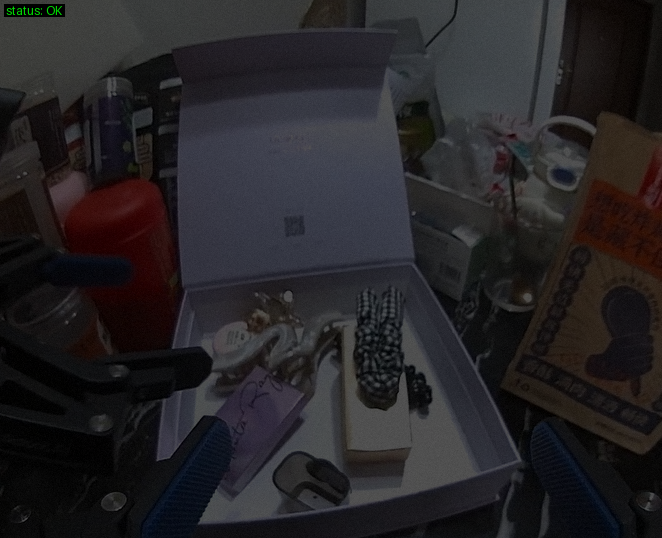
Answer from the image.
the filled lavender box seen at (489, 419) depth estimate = 226 millimeters.
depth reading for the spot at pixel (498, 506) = 211 millimeters.
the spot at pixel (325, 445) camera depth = 265 millimeters.
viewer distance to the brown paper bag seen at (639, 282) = 187 millimeters.
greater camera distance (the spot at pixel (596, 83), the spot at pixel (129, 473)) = The spot at pixel (596, 83).
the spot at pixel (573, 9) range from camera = 2354 millimeters.
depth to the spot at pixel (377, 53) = 360 millimeters.
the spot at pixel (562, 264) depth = 221 millimeters.
